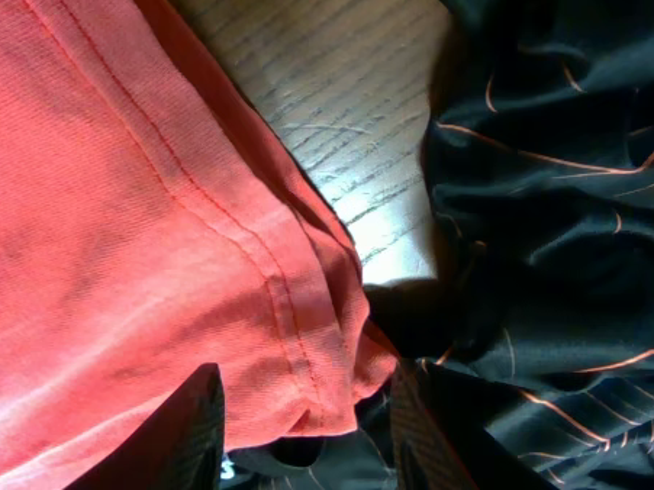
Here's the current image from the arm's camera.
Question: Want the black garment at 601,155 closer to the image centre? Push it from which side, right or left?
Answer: right

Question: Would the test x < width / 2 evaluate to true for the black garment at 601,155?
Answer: no

